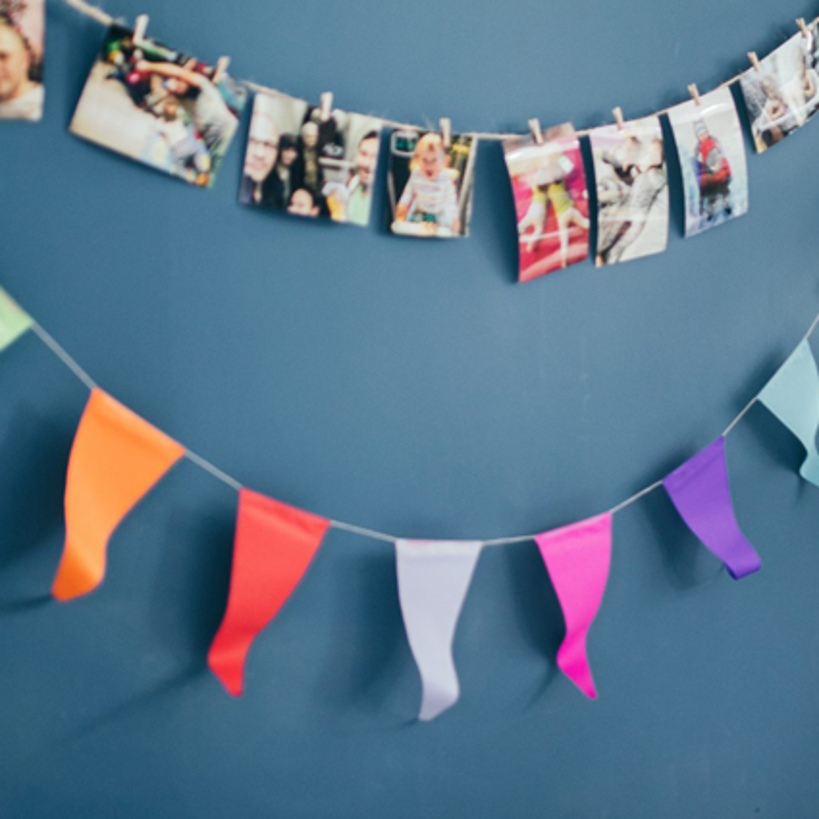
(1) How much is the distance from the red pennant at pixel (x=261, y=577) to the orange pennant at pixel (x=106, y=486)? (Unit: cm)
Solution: 16.7 cm
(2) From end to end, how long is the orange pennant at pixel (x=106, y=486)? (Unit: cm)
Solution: 17.8 cm
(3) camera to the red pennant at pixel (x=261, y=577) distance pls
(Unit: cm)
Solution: 118.1 cm
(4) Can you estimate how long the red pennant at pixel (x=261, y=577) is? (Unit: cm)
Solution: 17.9 cm
